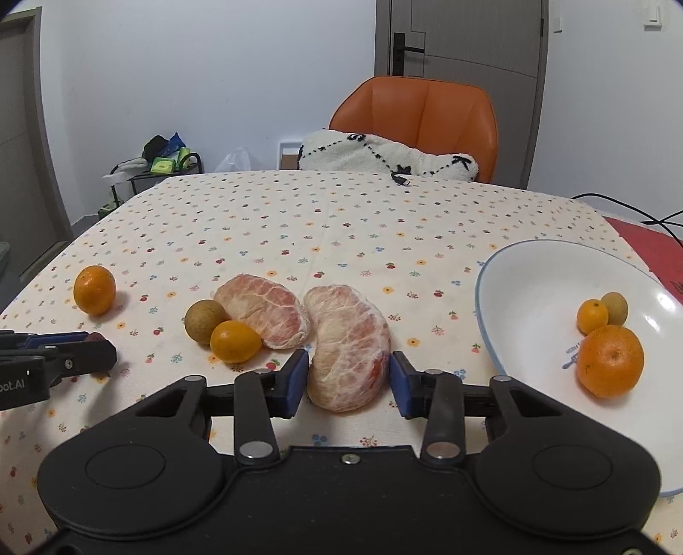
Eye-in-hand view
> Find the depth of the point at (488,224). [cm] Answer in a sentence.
The distance between the lens and the point at (488,224) is 31.5 centimetres.
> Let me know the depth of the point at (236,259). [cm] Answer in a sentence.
The camera's distance to the point at (236,259) comes out to 25.2 centimetres.
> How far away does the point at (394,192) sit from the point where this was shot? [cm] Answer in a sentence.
In camera coordinates, the point at (394,192) has a depth of 37.9 centimetres.
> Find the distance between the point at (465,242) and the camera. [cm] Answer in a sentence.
The point at (465,242) has a depth from the camera of 27.6 centimetres.
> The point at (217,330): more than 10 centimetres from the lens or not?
yes
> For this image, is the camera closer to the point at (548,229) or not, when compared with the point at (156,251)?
no
